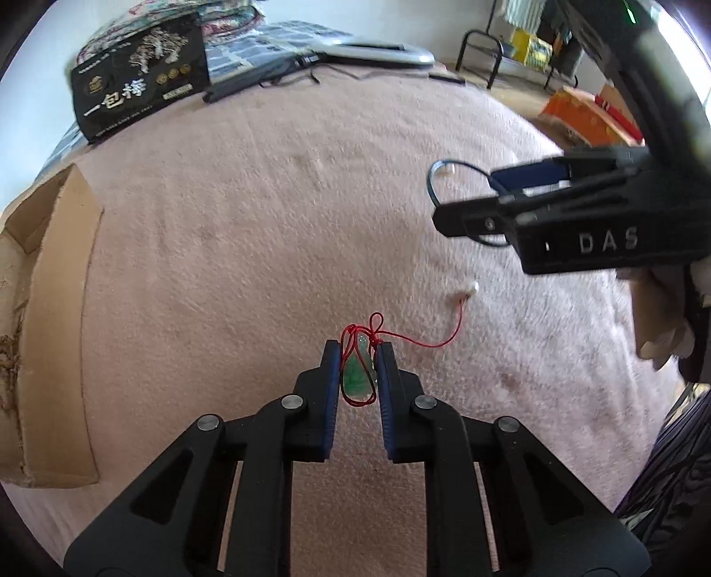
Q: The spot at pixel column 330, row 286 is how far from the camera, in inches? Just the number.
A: 6.1
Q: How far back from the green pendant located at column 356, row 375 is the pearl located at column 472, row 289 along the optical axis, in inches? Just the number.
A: 1.5
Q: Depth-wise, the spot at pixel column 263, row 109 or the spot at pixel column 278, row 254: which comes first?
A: spot at pixel column 278, row 254
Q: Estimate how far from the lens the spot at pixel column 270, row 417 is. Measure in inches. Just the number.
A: 2.6
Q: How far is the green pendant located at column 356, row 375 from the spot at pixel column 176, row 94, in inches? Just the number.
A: 18.0
